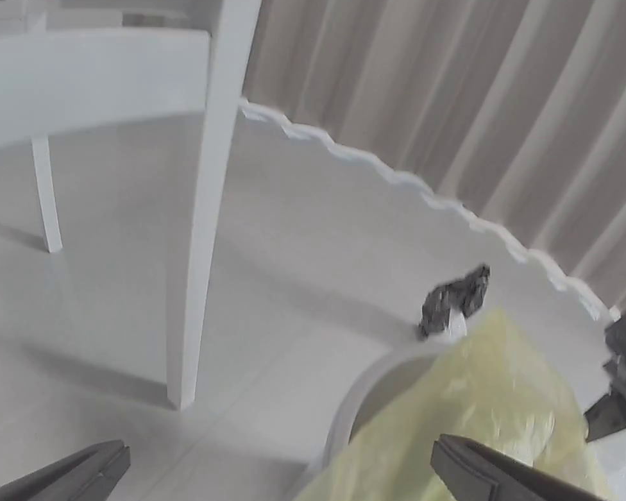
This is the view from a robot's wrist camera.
Relative to the camera, point 476,260 sits at a depth of 96.6 centimeters.
In the comparison between point 499,86 and point 28,390, the closer to the camera is point 28,390.
distance from point 336,20 to point 366,331 is roughly 115.1 centimeters
Of point 366,331 and point 344,184, nearest the camera position is point 366,331.
Along the camera's viewing axis, point 292,133 is 134.0 centimeters out.
